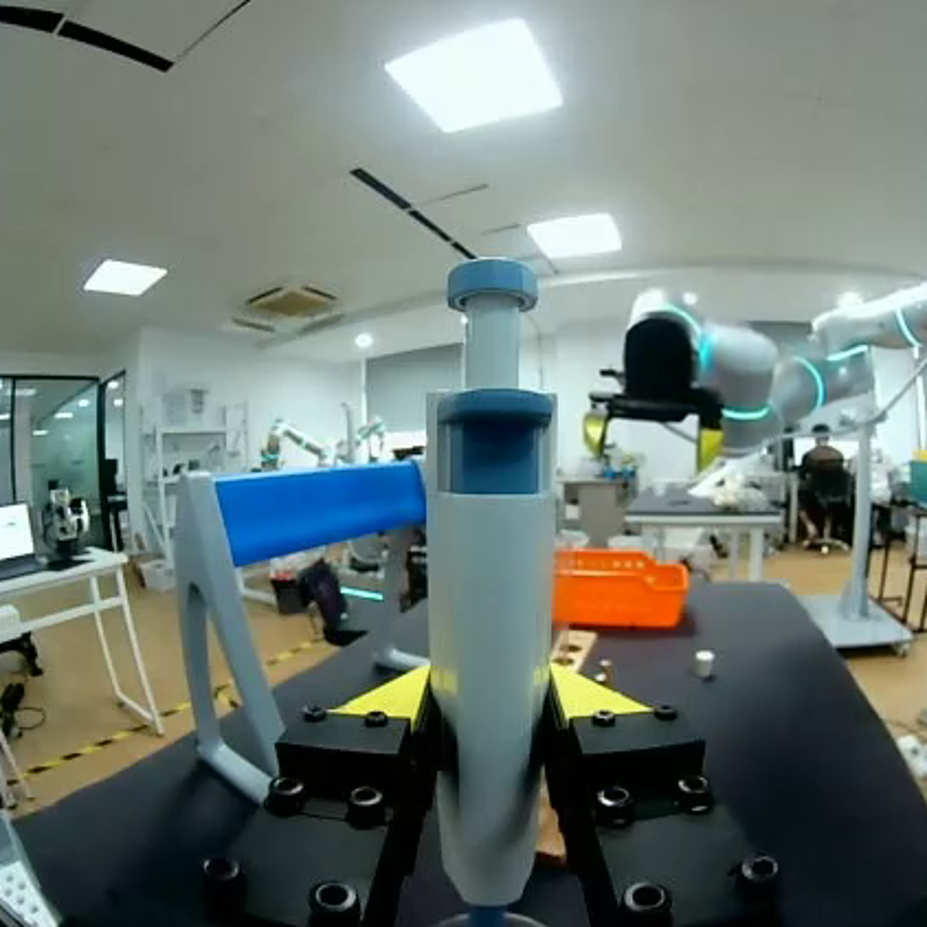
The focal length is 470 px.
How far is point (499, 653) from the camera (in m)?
0.09
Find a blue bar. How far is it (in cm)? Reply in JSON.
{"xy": [291, 510], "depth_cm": 35.5}
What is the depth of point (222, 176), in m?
1.77
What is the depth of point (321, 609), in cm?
168.2
